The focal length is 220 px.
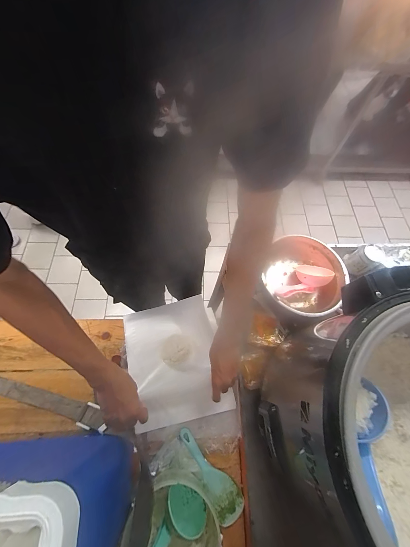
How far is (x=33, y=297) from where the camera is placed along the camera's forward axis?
0.361 metres

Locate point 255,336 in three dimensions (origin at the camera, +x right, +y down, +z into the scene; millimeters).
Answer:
(132, 164, 589)

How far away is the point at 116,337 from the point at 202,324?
24.0cm

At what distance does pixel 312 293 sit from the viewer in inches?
24.89

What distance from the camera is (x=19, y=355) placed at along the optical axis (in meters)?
0.590

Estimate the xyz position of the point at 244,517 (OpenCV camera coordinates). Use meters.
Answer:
(0.084, 0.522, 0.481)

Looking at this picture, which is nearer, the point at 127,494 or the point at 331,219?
the point at 127,494

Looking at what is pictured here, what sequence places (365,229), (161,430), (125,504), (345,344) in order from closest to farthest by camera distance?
(345,344), (125,504), (161,430), (365,229)

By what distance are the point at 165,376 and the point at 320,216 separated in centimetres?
161.4

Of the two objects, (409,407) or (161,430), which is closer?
(409,407)

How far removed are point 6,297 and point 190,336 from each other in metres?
0.395

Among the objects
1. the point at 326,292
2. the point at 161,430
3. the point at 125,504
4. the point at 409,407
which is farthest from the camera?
the point at 326,292

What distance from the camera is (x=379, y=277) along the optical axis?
1.086 ft

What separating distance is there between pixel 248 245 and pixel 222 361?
10.43 inches

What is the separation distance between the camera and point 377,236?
1597 mm

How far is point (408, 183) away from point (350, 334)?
2.172m

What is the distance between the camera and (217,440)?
52.4 cm

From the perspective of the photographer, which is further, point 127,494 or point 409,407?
point 127,494

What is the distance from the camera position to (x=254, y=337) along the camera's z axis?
587 millimetres

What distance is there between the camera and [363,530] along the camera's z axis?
0.216 metres

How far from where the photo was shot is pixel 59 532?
22.0 cm

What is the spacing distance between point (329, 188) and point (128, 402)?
205.2cm

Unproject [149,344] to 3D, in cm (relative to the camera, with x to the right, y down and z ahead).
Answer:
(-14.8, 19.1, 60.4)
